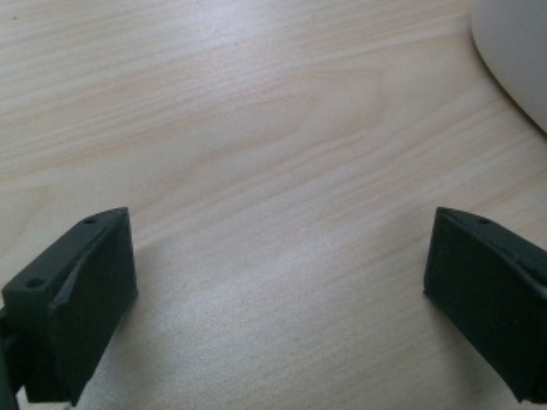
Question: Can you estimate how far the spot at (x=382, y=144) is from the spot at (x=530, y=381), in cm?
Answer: ~9.2cm

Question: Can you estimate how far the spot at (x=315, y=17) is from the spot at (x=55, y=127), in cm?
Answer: ~12.2cm

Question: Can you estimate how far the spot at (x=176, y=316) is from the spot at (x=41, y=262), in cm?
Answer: ~5.3cm

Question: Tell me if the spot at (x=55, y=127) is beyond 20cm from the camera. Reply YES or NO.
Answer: NO

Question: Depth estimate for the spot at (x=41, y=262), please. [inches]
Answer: Estimated at 2.5in.

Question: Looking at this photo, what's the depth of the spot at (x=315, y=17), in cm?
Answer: Around 17.1cm.

